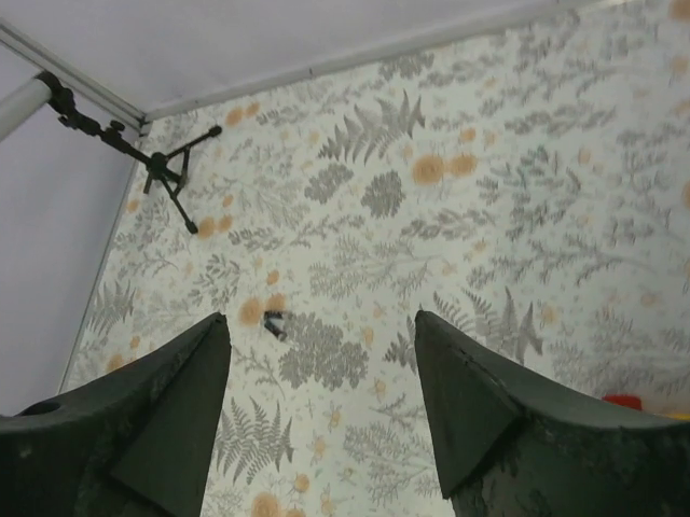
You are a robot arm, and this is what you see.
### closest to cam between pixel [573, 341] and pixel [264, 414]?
pixel [573, 341]

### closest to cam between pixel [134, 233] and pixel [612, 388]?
pixel [612, 388]

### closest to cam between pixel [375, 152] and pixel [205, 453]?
pixel [205, 453]

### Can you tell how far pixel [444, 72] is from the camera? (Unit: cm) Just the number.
58.6

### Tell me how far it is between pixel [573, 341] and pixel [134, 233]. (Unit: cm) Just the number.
70.9

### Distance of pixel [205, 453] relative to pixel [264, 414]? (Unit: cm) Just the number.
45.7

